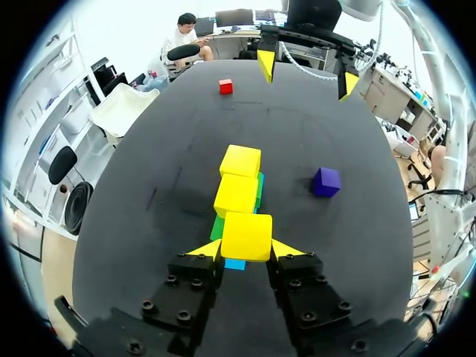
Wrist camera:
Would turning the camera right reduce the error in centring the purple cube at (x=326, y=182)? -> yes
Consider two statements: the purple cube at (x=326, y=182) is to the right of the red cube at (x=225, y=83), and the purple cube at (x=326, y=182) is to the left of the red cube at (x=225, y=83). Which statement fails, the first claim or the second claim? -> the second claim
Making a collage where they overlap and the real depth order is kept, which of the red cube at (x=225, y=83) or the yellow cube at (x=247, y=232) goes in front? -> the yellow cube
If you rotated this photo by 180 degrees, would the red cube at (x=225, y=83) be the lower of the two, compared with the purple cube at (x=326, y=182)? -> yes
